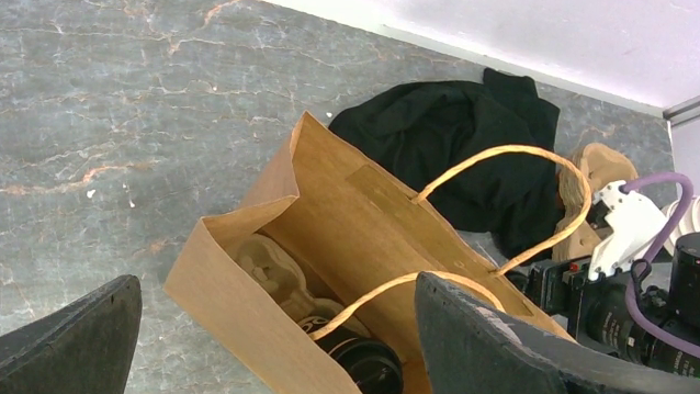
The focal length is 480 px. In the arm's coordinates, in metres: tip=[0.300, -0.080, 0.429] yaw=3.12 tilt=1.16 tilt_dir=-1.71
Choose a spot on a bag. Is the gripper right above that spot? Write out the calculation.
Bag: at (334, 209)
Where the gripper would land: (183, 334)
Offset right in the image ≈ 0.098 m
Offset up in the image ≈ 0.090 m
Image right, in the arm's axes = (cos(yaw), sin(yaw)) = (cos(3.12), sin(3.12)) = (-1.000, 0.022)
Image up, in the arm's axes = (-sin(yaw), cos(yaw)) = (-0.022, -1.000)
Move = offset right · image right + offset up · image up = 0.098 · (-1.000, 0.022) + 0.090 · (-0.022, -1.000) = (-0.100, -0.088) m
New position = tip + move = (0.300, -0.080) + (-0.100, -0.088) = (0.200, -0.168) m
Length of the move = √((-0.100)² + (-0.088)²) = 0.133 m
Lined up (within 0.02 m)? 0.133 ≥ 0.02, so no
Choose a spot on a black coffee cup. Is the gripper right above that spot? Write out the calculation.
Black coffee cup: at (365, 357)
Where the gripper would land: (183, 334)
Offset right in the image ≈ 0.153 m
Offset up in the image ≈ -0.025 m
Image right, in the arm's axes = (cos(yaw), sin(yaw)) = (cos(3.12), sin(3.12)) = (-1.000, 0.022)
Image up, in the arm's axes = (-sin(yaw), cos(yaw)) = (-0.022, -1.000)
Move = offset right · image right + offset up · image up = 0.153 · (-1.000, 0.022) + (-0.025) · (-0.022, -1.000) = (-0.152, 0.028) m
New position = tip + move = (0.300, -0.080) + (-0.152, 0.028) = (0.148, -0.052) m
Length of the move = √((-0.152)² + 0.028²) = 0.155 m
Lined up (within 0.02 m)? 0.155 ≥ 0.02, so no
